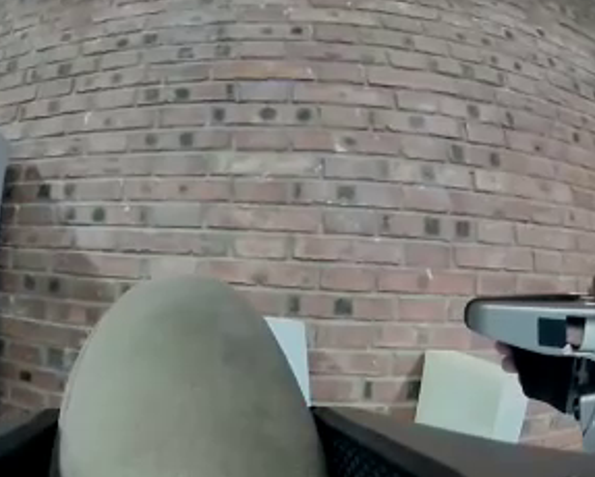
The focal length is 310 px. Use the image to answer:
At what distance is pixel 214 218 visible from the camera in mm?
658

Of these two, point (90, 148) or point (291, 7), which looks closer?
point (90, 148)

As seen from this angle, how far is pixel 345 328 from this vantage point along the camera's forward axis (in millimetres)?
671

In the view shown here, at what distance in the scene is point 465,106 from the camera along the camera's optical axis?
2.572ft

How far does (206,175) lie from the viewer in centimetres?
66.7

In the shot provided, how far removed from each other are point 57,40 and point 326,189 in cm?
88.7

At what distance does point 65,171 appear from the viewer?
61.9 centimetres

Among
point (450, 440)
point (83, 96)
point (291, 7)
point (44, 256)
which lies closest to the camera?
point (450, 440)

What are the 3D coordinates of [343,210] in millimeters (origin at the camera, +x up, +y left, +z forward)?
(60, -99, 700)

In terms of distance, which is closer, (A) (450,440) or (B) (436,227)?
(A) (450,440)

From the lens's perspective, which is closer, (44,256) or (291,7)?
(44,256)

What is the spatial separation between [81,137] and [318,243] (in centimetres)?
62.9

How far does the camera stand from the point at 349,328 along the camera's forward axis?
673mm

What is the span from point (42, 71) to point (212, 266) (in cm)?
76.2

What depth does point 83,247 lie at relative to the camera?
606 millimetres

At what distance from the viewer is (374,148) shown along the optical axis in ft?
2.392

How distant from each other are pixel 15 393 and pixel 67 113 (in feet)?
2.529

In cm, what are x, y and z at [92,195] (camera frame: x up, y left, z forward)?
(10.8, 47.2, 62.3)

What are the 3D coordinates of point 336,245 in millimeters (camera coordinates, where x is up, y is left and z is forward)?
(-15, -84, 689)

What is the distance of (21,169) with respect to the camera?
60.1cm

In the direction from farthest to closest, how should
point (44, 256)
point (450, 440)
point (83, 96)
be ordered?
point (83, 96) > point (44, 256) > point (450, 440)

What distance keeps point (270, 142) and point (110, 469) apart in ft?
2.296

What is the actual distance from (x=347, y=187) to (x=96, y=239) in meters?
0.582
